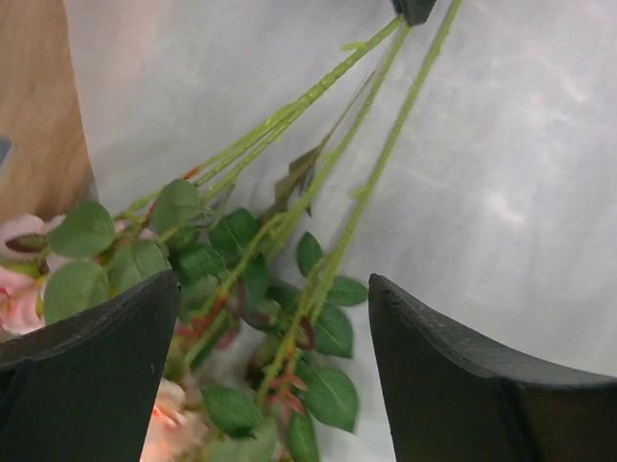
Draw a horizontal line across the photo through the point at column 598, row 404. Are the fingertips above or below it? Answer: The fingertips appear above the point at column 598, row 404 in the photo.
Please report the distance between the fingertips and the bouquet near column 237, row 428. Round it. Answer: The gap between the jaw tips and the bouquet is about 13 cm.
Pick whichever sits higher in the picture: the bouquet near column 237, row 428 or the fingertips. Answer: In the picture, the fingertips appear higher than the bouquet near column 237, row 428.
